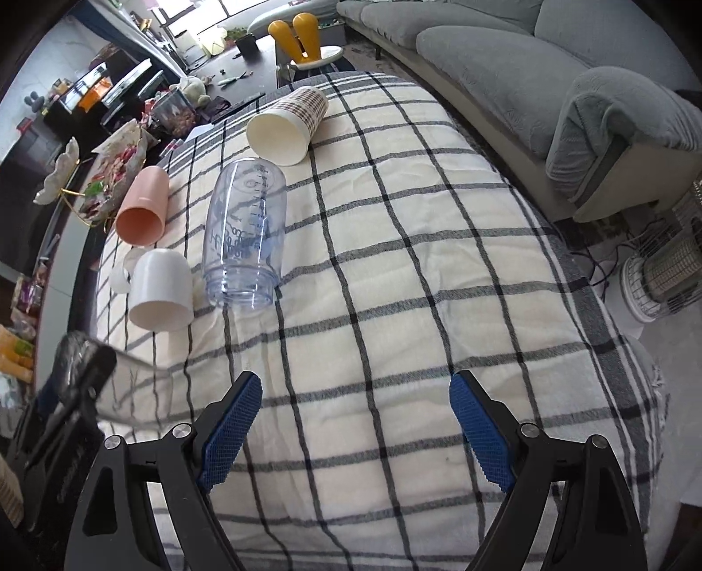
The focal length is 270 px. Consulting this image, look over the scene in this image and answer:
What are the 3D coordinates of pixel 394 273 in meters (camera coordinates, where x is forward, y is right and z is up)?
(0.210, 0.033, 0.010)

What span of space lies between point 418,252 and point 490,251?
0.197 feet

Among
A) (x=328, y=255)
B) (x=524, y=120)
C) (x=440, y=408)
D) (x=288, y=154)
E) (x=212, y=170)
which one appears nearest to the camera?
(x=440, y=408)

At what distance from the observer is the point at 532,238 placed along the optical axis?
0.193m

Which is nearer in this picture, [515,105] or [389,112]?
[389,112]

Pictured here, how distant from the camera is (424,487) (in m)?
0.147

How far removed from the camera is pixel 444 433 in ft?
0.522

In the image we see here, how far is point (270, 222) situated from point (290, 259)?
0.043 m

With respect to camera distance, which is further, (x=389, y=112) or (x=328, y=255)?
(x=389, y=112)

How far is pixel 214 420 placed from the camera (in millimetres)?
75

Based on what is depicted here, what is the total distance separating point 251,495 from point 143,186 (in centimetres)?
37.3

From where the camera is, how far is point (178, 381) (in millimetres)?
218

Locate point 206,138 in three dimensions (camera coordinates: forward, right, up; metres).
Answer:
(0.367, -0.243, 0.252)

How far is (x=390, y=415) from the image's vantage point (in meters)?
0.172

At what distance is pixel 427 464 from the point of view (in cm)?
15.3

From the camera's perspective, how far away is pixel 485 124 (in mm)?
619

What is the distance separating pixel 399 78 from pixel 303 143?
0.213 meters

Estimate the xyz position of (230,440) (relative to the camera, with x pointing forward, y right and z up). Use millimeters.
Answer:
(76, -42, -52)

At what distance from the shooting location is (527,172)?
53.8 centimetres

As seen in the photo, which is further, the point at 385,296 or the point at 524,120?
the point at 524,120

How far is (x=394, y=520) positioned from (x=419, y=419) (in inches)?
3.25

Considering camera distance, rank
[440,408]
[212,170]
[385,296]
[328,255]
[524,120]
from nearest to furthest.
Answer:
[440,408], [385,296], [328,255], [212,170], [524,120]

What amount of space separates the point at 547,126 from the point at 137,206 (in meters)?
0.699
